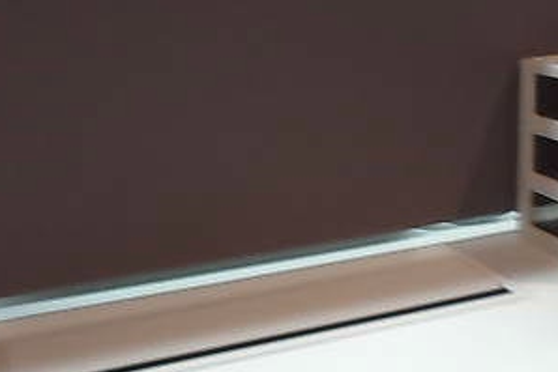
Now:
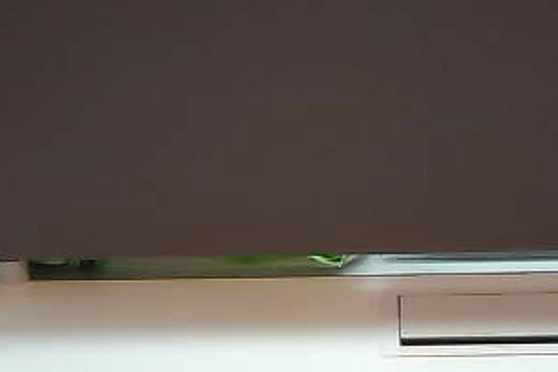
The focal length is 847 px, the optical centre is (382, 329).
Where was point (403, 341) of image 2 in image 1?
out of view
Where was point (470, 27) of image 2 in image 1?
[21, 54]
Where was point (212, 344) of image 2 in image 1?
out of view
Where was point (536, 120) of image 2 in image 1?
[115, 144]
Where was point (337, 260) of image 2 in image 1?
out of view
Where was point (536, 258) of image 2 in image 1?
[149, 281]
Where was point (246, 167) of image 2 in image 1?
out of view
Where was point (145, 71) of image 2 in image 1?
out of view
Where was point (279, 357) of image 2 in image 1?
out of view
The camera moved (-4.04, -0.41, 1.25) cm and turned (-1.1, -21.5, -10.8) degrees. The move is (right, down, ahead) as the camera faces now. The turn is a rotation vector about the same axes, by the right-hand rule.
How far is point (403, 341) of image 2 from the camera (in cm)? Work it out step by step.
In image 1: out of view, so can't triangulate
Depth: about 58.2 cm
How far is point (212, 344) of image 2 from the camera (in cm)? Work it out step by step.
In image 1: out of view, so can't triangulate
Depth: about 58.1 cm
